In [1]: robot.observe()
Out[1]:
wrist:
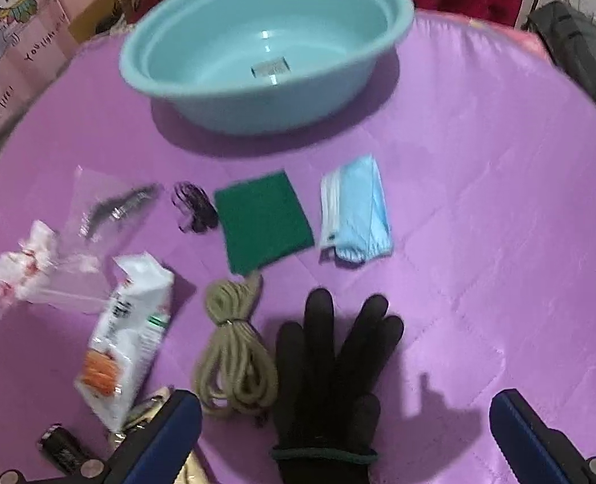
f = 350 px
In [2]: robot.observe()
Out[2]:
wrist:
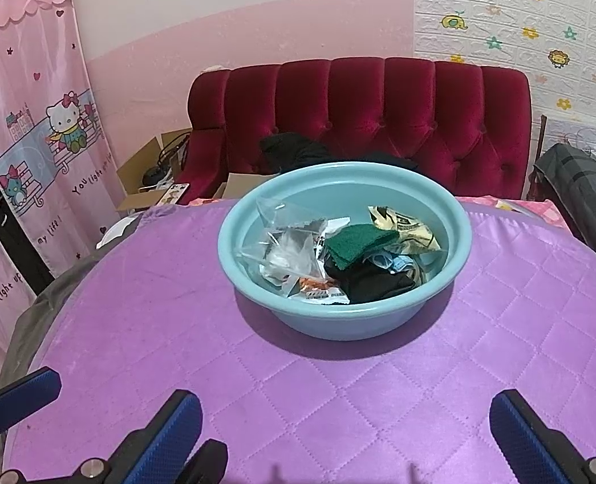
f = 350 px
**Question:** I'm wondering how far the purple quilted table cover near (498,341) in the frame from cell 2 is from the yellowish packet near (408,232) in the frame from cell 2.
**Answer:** 15.5 cm

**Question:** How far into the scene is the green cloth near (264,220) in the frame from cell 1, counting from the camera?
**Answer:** 26.4 cm

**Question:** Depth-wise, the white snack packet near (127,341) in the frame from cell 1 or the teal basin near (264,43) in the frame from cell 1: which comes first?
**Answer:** the white snack packet

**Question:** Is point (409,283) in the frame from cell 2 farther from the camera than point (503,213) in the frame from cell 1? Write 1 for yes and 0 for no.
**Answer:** 1

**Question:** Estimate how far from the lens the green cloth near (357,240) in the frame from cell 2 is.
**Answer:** 35.1 cm

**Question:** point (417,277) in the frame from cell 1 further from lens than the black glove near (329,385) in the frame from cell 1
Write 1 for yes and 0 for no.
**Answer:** 1

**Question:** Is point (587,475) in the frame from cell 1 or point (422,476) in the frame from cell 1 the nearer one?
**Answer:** point (587,475) in the frame from cell 1

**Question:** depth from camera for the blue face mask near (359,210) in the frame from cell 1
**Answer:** 23.1 cm

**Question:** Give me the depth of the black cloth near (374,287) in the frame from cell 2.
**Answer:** 35.9 cm

